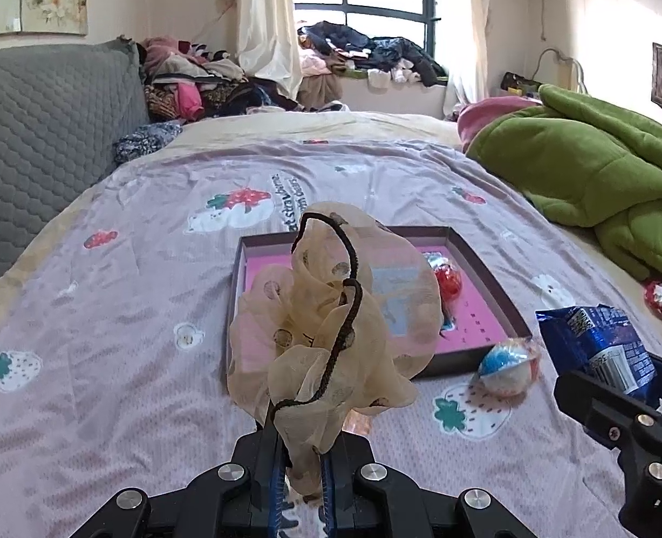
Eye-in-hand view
What's the distance to the round blue-and-white wrapped candy at (508,363) from the camera position, in cm? Number only.
=> 24.1
Need the farther of the beige chiffon scrunchie at (330,328) and the strawberry-print bedspread at (106,360) from the camera.
=> strawberry-print bedspread
the depth at pixel (513,90), in cm? Number only.
=> 239.2
I'd like the distance from the camera to pixel (347,281). Answer in cm. Number only.
=> 11.1
Tell me how far it is between the round blue-and-white wrapped candy at (508,363) and the strawberry-print bedspread at (106,360). Answer in cm. Number only.
=> 38.1
